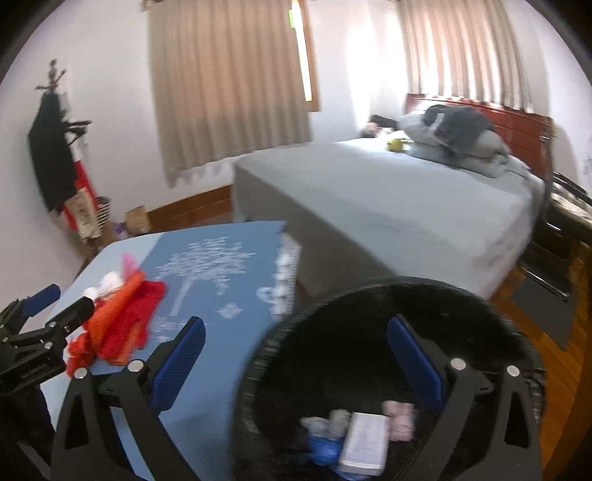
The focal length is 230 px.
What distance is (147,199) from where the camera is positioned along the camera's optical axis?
187.0cm

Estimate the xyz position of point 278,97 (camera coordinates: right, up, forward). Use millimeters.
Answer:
(-194, 1559, 1902)

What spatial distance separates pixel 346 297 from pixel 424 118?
143.0cm

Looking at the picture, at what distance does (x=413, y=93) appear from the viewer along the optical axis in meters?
1.911

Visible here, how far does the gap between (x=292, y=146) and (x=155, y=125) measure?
1422 millimetres

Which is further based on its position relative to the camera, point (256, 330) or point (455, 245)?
point (455, 245)

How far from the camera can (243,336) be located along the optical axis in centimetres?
26.5

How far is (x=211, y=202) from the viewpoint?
7.196 ft

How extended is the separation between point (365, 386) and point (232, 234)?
39.7cm

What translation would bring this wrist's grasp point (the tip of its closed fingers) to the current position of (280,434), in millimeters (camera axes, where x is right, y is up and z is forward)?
(-18, -150, 47)

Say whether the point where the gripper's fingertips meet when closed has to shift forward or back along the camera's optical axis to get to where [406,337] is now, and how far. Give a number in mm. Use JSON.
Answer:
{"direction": "back", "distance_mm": 43}

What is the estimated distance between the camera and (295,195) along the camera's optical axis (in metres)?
0.856

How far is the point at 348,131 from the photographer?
2545mm

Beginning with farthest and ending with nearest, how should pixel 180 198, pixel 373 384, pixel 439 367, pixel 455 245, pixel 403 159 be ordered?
1. pixel 180 198
2. pixel 403 159
3. pixel 455 245
4. pixel 373 384
5. pixel 439 367

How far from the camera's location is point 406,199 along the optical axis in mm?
663

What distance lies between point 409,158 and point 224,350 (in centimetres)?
146.1

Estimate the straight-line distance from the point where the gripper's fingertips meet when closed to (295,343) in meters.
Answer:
0.141

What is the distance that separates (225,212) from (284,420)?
82.53 inches

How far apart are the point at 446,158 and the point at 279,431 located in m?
1.489

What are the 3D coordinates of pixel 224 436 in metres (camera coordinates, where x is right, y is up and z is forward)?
(-0.070, -0.177, 0.158)

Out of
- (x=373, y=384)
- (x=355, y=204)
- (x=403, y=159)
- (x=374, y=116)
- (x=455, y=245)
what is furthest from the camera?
(x=374, y=116)

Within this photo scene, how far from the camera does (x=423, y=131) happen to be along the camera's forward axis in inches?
45.62

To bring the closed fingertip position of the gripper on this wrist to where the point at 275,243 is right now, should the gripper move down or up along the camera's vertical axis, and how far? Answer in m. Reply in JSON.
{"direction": "up", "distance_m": 0.053}

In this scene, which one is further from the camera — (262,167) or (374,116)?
(374,116)

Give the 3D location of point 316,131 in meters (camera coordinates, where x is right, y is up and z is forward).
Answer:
(0.221, 1.396, 2.362)

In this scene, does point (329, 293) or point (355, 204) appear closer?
point (329, 293)

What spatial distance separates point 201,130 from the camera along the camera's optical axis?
69.15 inches
